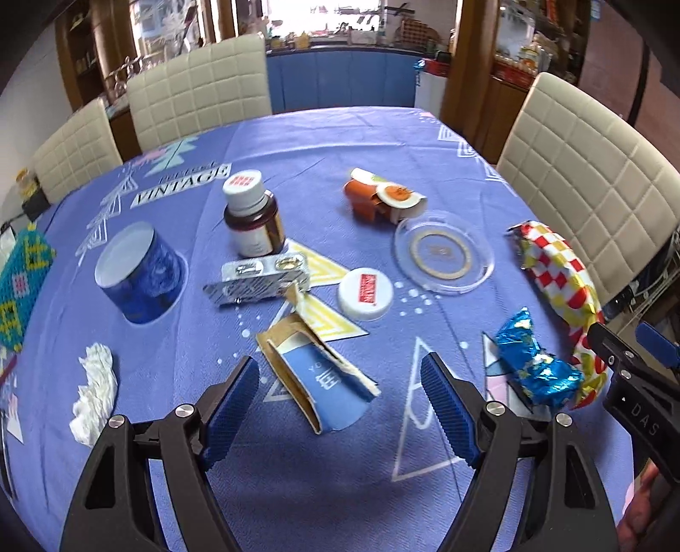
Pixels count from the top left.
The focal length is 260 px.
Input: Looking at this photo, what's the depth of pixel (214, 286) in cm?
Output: The distance from the camera to pixel (214, 286) is 16 centimeters.
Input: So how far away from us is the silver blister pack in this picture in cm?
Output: The distance between the camera and the silver blister pack comes out to 17 centimeters.
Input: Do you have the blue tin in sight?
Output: yes
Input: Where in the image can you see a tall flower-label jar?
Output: I can't tell, because I don't see any tall flower-label jar.
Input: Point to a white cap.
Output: (366, 294)
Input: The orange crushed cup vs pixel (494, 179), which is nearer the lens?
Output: Looking at the orange crushed cup and pixel (494, 179), what sits nearer the lens is the orange crushed cup.
